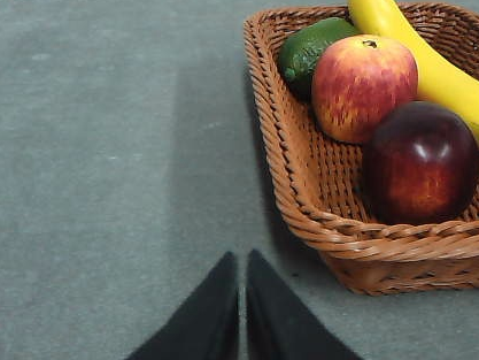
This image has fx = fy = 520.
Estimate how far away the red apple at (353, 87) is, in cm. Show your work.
Physical span ~ 7.4 cm
Endpoints: (317, 119), (402, 44)
Span in pixels = sqrt((402 - 317)**2 + (119 - 44)**2) = 113 px
Distance = focal length * physical span / span in pixels = 520 * 7.4 / 113 = 34.1 cm
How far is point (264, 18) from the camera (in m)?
0.433
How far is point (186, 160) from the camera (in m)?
0.363
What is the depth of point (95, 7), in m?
0.645
